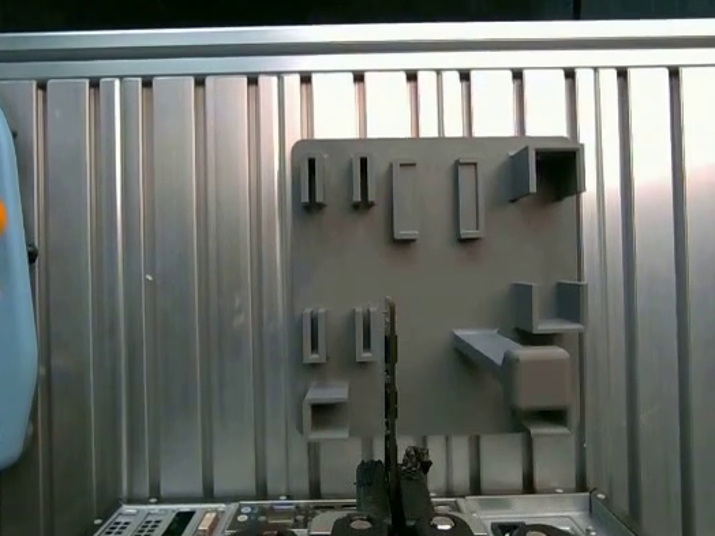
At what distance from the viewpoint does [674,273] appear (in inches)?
15.86

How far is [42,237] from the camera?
39.8cm

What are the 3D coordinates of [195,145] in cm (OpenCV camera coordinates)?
(-12.1, -9.2, 40.0)

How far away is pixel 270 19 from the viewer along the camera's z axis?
1.226 meters

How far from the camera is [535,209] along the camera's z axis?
39.7 cm

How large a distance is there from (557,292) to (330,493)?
8.71 inches

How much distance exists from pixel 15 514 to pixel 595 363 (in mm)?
444

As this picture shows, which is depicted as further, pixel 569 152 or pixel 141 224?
pixel 141 224

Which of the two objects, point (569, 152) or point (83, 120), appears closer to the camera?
point (569, 152)

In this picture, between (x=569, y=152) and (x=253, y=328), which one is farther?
(x=253, y=328)

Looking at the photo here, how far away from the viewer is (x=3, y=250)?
35.8cm

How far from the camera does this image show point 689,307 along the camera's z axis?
402 millimetres

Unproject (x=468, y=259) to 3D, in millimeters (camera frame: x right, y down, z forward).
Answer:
(81, -6, 395)

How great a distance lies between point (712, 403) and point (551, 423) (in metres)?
0.138

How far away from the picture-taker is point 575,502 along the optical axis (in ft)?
1.287

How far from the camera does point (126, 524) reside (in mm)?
360

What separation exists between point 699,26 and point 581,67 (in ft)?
0.310
